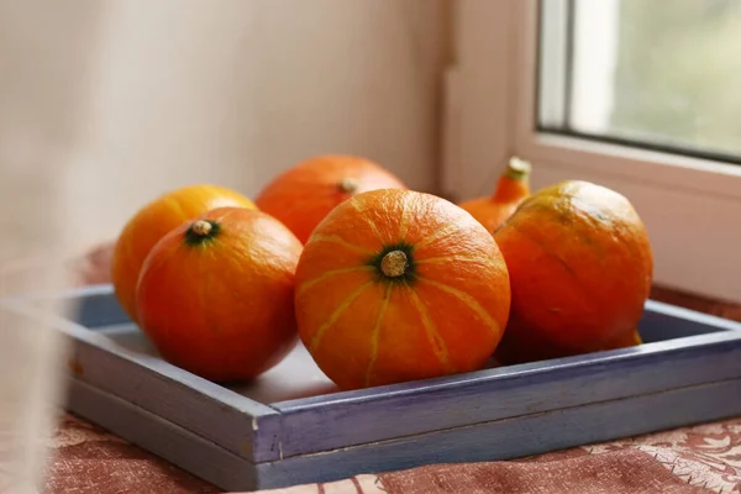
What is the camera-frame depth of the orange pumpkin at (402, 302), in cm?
112.8
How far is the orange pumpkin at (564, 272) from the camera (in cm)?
119.4
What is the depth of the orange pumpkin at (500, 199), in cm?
130.1
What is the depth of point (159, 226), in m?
1.284
